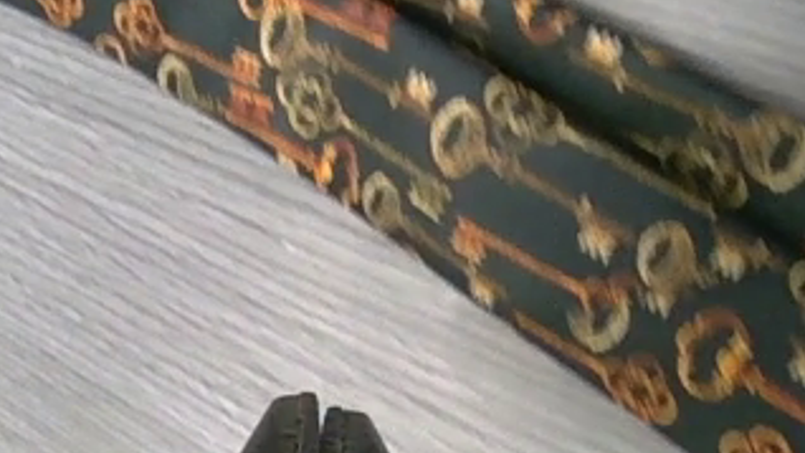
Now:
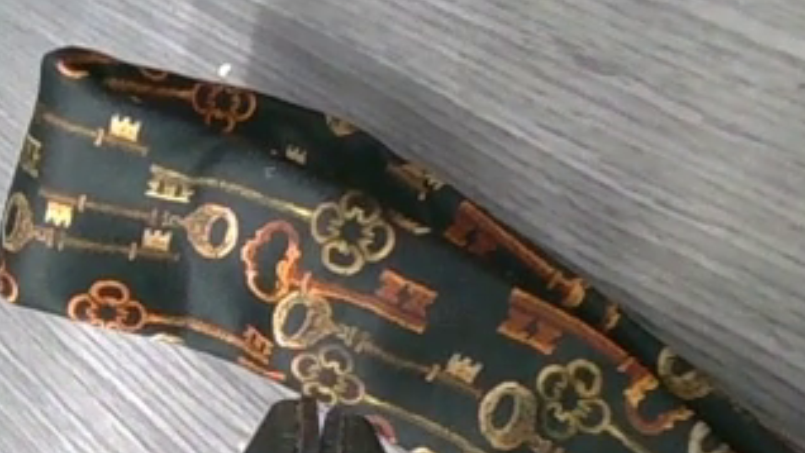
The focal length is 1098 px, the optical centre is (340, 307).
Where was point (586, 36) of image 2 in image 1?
out of view
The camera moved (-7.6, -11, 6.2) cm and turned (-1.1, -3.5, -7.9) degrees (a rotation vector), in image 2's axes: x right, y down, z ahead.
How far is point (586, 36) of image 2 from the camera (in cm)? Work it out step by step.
Same point in image 1: out of view, so can't triangulate
Depth ≈ 15.5 cm
